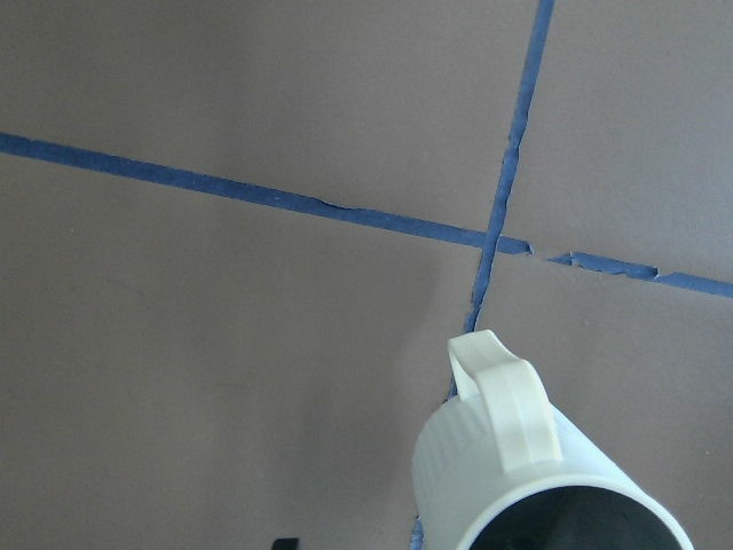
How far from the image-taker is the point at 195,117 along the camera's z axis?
0.288 metres

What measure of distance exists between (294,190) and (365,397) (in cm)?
13.5

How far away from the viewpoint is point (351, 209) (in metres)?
0.313

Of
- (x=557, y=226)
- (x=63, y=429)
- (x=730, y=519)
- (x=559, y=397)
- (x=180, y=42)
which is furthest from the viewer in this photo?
(x=730, y=519)

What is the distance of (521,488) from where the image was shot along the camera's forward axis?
19.0 centimetres

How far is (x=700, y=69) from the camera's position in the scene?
0.340 metres

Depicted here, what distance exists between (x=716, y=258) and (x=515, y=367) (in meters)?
0.251

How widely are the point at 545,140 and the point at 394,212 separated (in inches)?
4.13

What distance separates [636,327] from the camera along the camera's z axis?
0.367 meters

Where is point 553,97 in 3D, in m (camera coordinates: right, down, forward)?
(0.114, -0.110, 0.325)

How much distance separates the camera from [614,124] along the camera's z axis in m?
0.336

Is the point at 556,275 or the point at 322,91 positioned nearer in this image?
the point at 322,91

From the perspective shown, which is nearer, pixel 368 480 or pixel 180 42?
pixel 180 42

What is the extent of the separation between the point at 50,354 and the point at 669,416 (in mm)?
411

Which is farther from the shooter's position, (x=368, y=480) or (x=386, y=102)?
(x=368, y=480)

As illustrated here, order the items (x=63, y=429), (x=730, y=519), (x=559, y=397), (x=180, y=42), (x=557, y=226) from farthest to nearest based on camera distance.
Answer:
(x=730, y=519), (x=559, y=397), (x=557, y=226), (x=63, y=429), (x=180, y=42)

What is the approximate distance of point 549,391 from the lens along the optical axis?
0.363 metres

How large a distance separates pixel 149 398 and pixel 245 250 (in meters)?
0.103

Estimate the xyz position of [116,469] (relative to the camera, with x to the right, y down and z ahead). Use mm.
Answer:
(-148, 113, 314)

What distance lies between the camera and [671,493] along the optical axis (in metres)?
0.401

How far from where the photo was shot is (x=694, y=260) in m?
0.366

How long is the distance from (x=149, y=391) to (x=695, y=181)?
0.373 meters

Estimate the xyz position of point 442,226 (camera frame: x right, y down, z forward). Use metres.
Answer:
(0.046, -0.032, 0.326)
